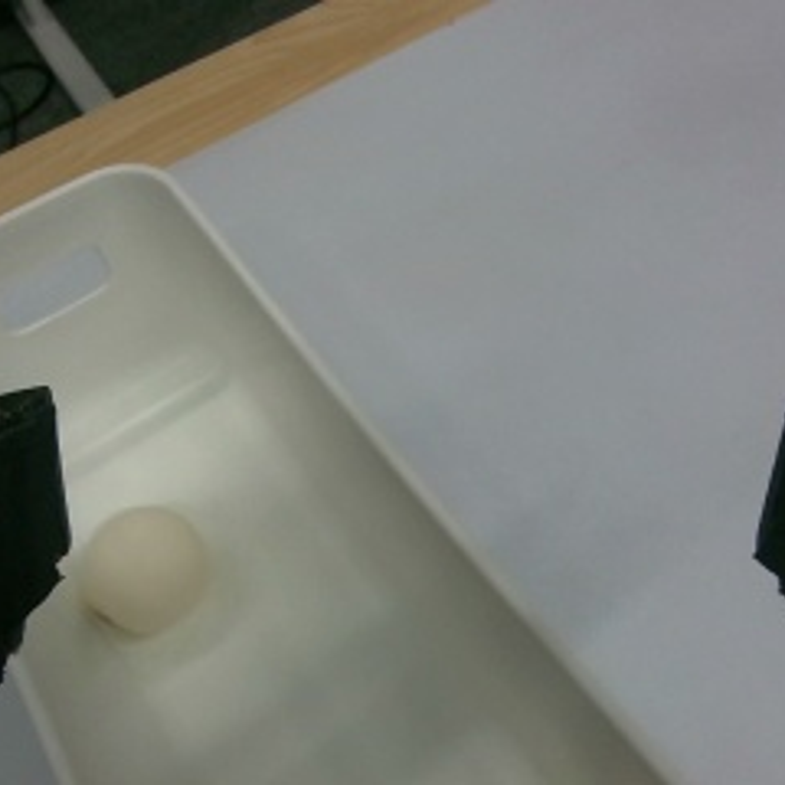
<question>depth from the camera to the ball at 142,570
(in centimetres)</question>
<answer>approx. 24cm</answer>
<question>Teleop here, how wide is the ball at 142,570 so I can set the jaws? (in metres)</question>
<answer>approx. 0.04m</answer>
